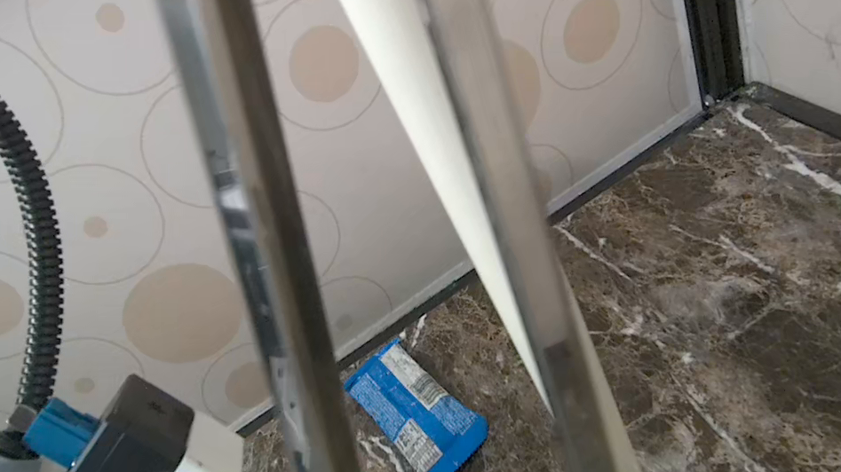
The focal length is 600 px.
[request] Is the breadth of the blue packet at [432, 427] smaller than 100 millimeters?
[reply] Yes.
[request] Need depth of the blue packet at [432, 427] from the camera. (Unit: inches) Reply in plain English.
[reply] The distance between the lens and the blue packet at [432, 427] is 17.4 inches.
